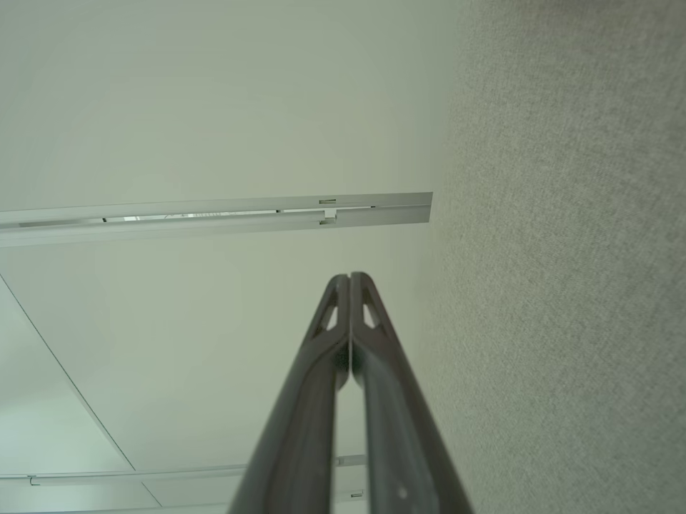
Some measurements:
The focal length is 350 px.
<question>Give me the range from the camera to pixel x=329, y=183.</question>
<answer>about 28.5 in</answer>
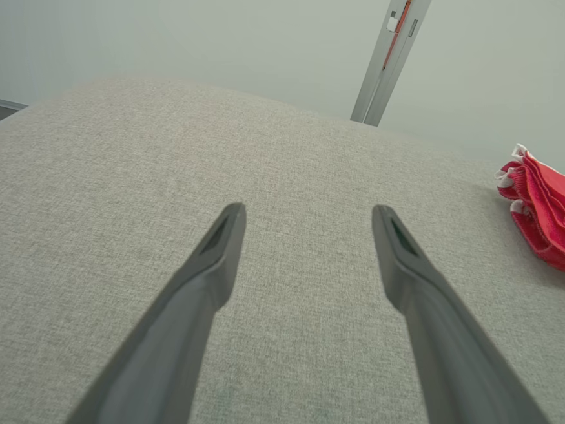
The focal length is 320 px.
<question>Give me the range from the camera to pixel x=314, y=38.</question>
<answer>about 26.3 in</answer>
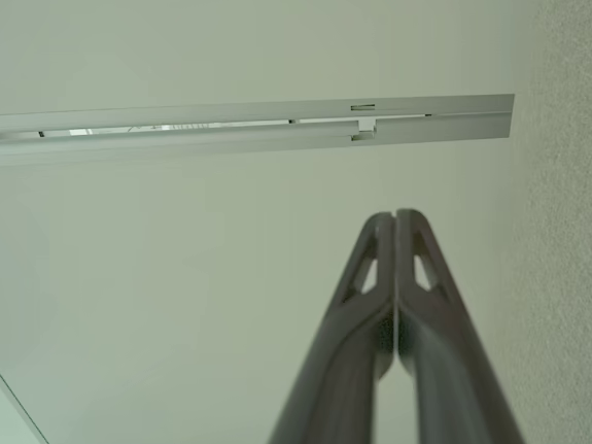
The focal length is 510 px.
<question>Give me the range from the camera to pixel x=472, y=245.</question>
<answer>about 34.0 in</answer>
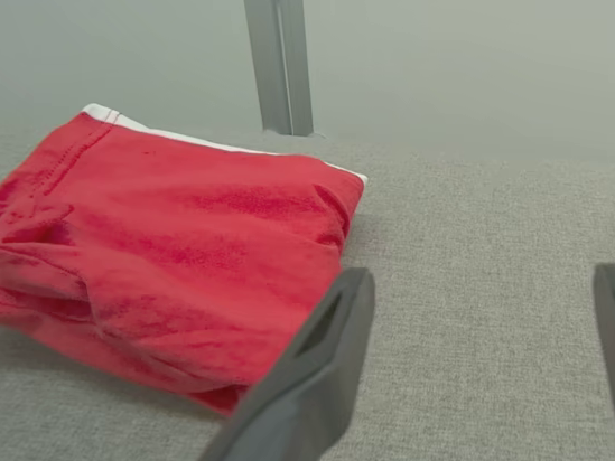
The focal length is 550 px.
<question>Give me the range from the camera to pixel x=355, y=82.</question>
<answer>about 29.9 in</answer>
